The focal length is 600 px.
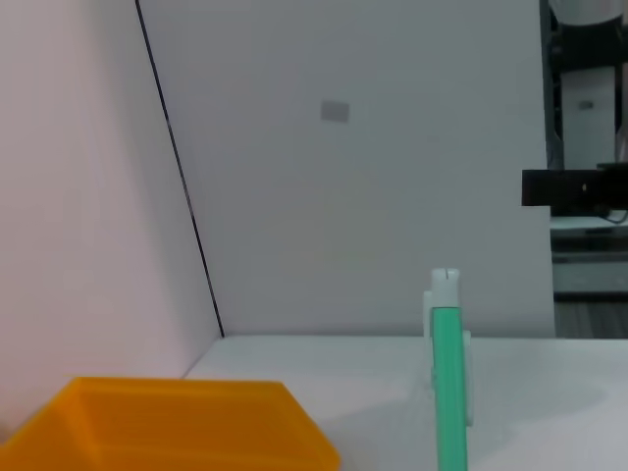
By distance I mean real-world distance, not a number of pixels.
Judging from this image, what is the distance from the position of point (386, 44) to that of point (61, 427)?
449 millimetres

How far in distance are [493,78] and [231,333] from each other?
440 mm

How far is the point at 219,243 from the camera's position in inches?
28.88

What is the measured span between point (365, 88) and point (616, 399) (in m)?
0.373

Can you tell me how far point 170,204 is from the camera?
692 mm

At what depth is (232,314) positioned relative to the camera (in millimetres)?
765

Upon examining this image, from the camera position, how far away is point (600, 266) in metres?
2.134

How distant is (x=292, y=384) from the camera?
0.645m

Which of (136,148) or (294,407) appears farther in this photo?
(136,148)

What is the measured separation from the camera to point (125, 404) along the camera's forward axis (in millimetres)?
473

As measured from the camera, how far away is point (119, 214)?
616 mm

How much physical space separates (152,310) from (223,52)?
11.44 inches

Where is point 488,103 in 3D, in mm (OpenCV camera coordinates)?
(176, -131, 585)

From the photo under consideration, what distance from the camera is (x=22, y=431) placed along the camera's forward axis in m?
0.437

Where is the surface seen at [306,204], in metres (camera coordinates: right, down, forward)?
(-0.001, -0.038, 0.680)

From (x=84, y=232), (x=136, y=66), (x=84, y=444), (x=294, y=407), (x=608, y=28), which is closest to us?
(x=294, y=407)

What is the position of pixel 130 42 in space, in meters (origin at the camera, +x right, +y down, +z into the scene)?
(-0.188, -0.207, 0.638)

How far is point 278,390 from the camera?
42.6 centimetres

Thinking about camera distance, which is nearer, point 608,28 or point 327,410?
point 327,410

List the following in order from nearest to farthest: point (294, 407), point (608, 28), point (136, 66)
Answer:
point (294, 407) → point (136, 66) → point (608, 28)

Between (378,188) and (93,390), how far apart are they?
34.6cm

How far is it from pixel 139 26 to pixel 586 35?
5.634ft
